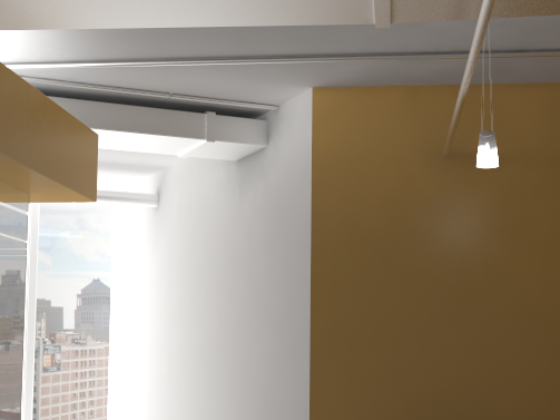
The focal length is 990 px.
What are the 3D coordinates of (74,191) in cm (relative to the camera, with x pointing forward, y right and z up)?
(934, -195, 18)

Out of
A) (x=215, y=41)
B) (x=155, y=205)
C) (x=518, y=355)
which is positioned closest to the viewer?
(x=215, y=41)

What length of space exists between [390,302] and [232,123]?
2.79 meters

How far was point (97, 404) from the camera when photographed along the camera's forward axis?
55.6 feet

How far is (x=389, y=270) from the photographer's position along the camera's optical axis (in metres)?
9.87

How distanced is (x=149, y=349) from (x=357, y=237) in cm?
607

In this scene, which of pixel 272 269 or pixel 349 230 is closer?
pixel 349 230

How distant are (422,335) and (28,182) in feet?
13.3

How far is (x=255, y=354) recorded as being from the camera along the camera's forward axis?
11134mm

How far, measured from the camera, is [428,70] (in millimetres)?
9577

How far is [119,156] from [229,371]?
382 centimetres

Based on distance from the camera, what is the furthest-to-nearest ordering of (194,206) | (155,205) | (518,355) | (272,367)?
(155,205), (194,206), (272,367), (518,355)

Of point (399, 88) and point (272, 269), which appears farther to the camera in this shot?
point (272, 269)

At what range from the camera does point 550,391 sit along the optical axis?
9.53 meters

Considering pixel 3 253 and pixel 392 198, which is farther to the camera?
pixel 392 198

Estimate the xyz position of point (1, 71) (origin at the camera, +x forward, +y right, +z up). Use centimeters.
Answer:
(761, -214, 106)

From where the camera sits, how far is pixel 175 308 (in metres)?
14.0

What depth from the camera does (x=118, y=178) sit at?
1580cm

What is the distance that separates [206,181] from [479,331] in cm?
475

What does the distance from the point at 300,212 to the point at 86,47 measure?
2800 millimetres

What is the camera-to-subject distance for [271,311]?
1081 centimetres

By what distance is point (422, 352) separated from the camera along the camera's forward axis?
9.72 m

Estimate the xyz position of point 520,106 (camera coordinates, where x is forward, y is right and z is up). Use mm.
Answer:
(9953, 2398, 1028)
